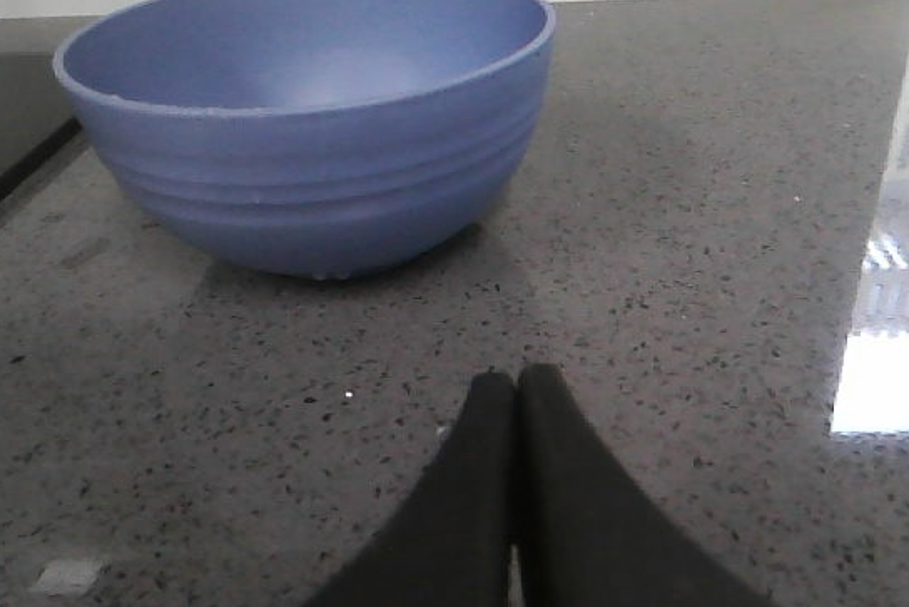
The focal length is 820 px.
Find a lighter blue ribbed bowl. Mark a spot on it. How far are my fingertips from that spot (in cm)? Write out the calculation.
Where the fingertips would meet: at (524, 430), depth: about 11.7 cm
Lighter blue ribbed bowl: at (314, 117), depth: about 18.1 cm
Forward = object depth - fingertip depth = 18.1 - 11.7 = 6.4 cm
Right of the fingertips: about -4.6 cm
Down from the fingertips: about -5.2 cm
Straight-line distance = sqrt(forward^2 + right^2 + down^2) = sqrt(6.4^2 + (-4.6)^2 + (-5.2)^2) = 9.4 cm
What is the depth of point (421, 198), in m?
0.21
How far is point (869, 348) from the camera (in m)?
0.23
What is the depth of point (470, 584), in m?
0.07
